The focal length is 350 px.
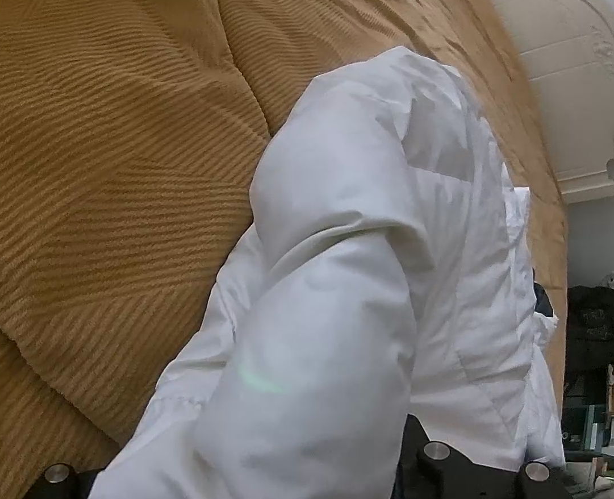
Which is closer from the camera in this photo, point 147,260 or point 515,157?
point 147,260

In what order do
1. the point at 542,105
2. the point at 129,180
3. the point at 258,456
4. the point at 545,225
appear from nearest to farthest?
the point at 258,456, the point at 129,180, the point at 545,225, the point at 542,105

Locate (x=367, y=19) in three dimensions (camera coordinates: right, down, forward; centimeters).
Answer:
(5.3, -20.0, 24.9)

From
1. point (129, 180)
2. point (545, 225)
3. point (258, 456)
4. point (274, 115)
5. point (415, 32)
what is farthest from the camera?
point (545, 225)

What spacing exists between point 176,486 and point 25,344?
49mm

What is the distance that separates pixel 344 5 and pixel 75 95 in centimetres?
22.8

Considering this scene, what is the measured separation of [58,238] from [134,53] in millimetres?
68

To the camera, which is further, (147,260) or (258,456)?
(147,260)

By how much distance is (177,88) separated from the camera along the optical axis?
4.12 inches

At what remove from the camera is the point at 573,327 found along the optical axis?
128.3 centimetres

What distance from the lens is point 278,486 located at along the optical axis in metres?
0.054

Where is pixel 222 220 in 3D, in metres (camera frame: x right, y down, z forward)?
(-0.027, -0.009, 0.110)

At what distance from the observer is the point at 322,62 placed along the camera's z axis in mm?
177

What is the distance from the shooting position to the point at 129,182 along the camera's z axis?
3.49 inches

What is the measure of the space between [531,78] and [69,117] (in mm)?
1740

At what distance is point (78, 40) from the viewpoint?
0.259 ft

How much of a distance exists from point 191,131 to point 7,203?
0.063 m

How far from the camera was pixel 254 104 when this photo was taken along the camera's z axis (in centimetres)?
13.0

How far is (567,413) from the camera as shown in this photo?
1146 millimetres

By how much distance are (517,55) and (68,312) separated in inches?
68.64

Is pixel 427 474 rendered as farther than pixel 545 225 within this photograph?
No

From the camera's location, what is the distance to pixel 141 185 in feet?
0.299

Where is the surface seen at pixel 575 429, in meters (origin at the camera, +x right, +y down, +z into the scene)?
(1.300, 0.805, 1.113)
